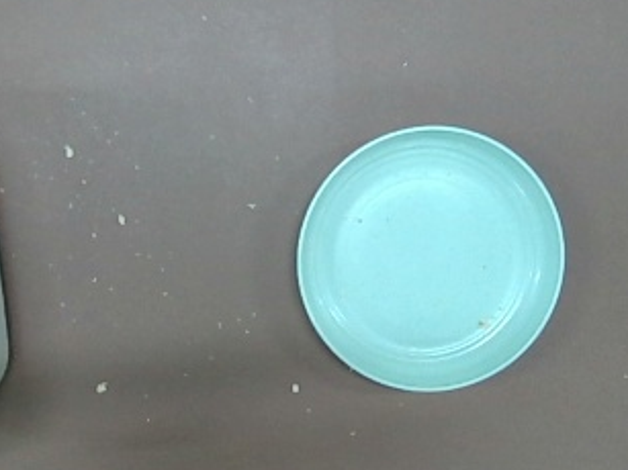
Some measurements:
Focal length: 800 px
What's the depth to the blue plate at (432, 250), in metres?
approx. 0.597 metres
how wide the blue plate at (432, 250) is, in metres?
approx. 0.197 metres
